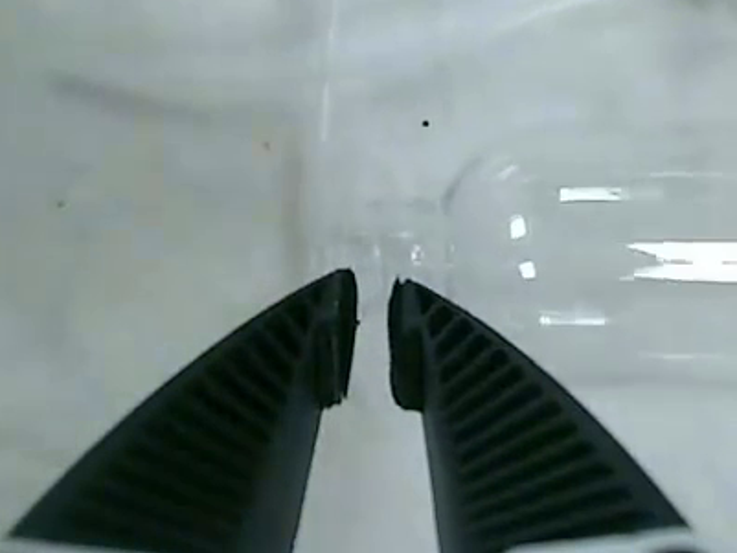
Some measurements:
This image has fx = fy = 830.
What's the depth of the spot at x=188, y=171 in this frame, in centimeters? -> 14.4 cm
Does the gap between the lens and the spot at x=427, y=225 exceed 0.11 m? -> yes
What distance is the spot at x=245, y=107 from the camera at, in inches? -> 5.5 in
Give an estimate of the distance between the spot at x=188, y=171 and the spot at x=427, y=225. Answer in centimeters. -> 4.3 cm
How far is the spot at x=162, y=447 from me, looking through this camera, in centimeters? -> 9.9 cm
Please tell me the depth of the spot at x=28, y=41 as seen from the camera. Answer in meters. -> 0.137 m
